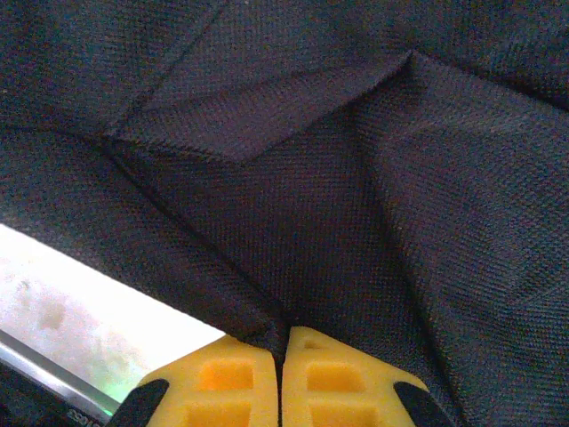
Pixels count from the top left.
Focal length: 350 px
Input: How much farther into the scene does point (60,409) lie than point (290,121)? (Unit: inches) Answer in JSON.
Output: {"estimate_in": 4}
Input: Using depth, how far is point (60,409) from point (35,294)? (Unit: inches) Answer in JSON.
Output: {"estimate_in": 3}
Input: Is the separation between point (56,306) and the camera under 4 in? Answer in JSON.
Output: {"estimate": false}
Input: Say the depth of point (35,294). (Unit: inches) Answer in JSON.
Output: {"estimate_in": 8}
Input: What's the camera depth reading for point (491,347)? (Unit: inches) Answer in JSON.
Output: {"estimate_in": 4}
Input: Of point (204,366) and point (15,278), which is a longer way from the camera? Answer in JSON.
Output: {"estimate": "point (15,278)"}
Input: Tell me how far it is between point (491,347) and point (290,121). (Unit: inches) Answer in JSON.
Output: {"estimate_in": 4}
